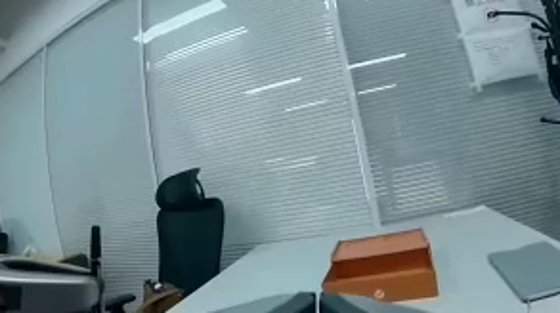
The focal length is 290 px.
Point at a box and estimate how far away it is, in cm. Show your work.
Position in the image: (383, 266)
Opposite edges: (328, 272), (433, 263)
Span in pixels = sqrt((433 - 328)^2 + (272 - 263)^2) = 105 px
Real span: about 25.8 cm
Distance from the camera = focal length * real span / span in pixels = 290 * 25.8 / 105 = 71.3 cm
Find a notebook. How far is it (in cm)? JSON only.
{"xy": [541, 270], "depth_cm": 46.1}
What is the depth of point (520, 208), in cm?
109.3
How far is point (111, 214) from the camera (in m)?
1.553
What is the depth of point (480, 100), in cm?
114.0
